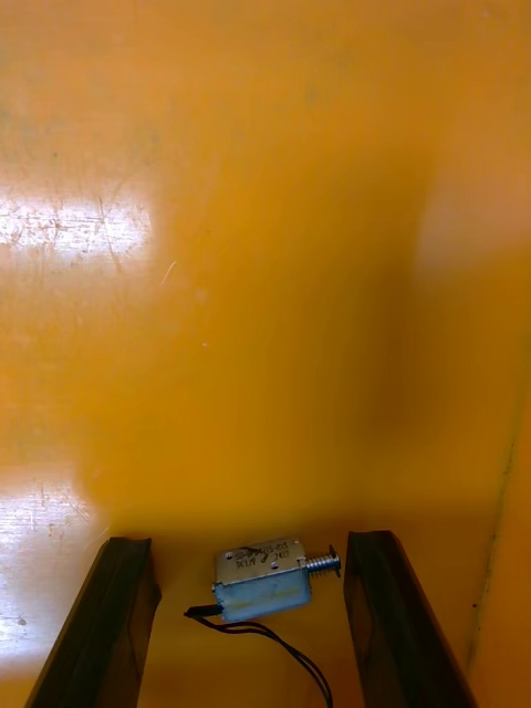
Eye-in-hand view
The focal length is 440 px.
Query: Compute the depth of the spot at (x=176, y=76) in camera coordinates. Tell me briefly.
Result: The spot at (x=176, y=76) is at a depth of 81mm.
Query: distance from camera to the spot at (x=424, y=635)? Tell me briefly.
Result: The spot at (x=424, y=635) sits 71mm from the camera.
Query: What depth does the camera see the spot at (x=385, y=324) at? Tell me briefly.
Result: The z-distance from the camera to the spot at (x=385, y=324) is 96mm.
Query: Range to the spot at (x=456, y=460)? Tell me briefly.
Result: From the lens, the spot at (x=456, y=460) is about 106mm away.
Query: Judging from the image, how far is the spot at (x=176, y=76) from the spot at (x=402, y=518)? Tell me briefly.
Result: As the crow flies, the spot at (x=176, y=76) to the spot at (x=402, y=518) is 110mm.
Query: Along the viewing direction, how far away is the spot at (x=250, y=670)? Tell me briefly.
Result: From the lens, the spot at (x=250, y=670) is about 112mm away.
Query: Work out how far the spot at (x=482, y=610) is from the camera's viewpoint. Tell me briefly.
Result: Measured from the camera, the spot at (x=482, y=610) is 118mm away.
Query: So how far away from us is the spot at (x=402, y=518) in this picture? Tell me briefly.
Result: Seen from the camera, the spot at (x=402, y=518) lies at a depth of 108mm.
